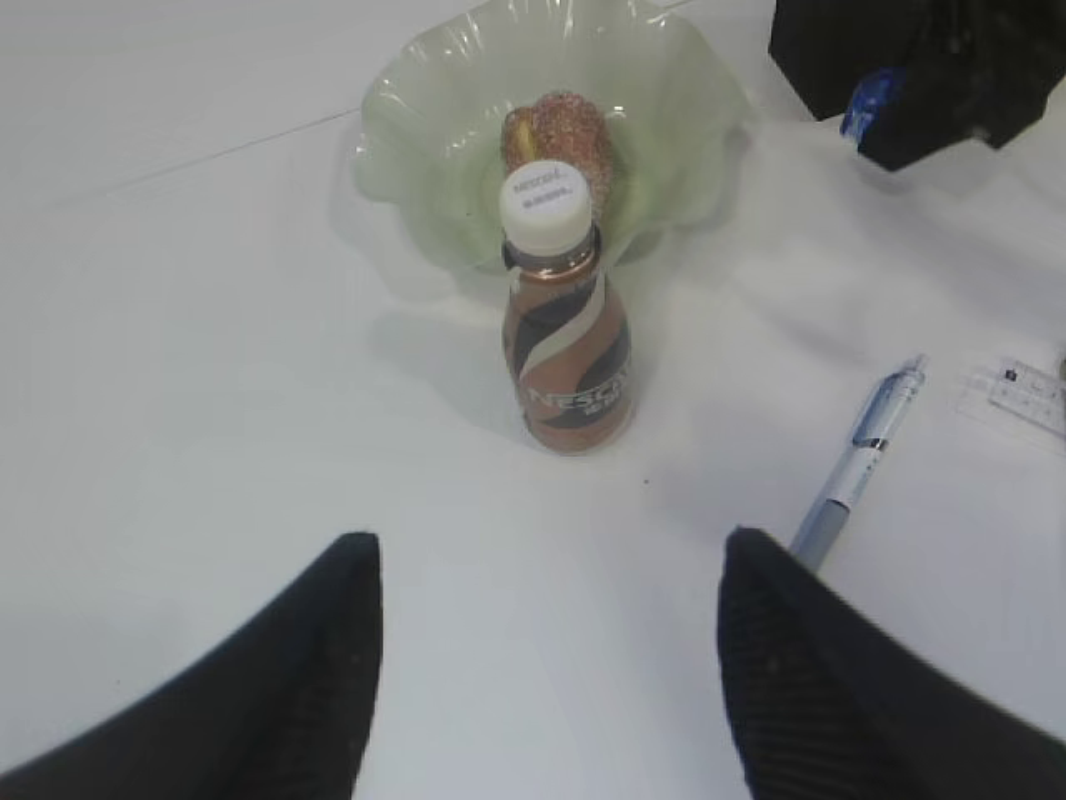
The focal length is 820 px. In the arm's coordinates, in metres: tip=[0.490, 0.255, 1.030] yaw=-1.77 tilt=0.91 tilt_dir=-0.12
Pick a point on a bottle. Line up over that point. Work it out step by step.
Bottle: at (563, 324)
Spot straight below the gripper: (601, 769)
Gap right in the image ≈ -0.007 m
Gap up in the image ≈ 0.146 m
Image right, in the arm's axes = (cos(yaw), sin(yaw)) = (cos(-1.77), sin(-1.77)) = (-0.198, -0.980)
Image up, in the arm's axes = (-sin(yaw), cos(yaw)) = (0.980, -0.198)
Move = gap right * image right + gap up * image up = -0.007 * (-0.198, -0.980) + 0.146 * (0.980, -0.198) = (0.144, -0.022) m
Target = tip + move = (0.490, 0.255) + (0.144, -0.022) = (0.634, 0.233) m
Distance to move = sqrt(0.144^2 + (-0.022)^2) = 0.146 m
Lined up to begin with (within 0.02 m)? 0.146 >= 0.02, so no
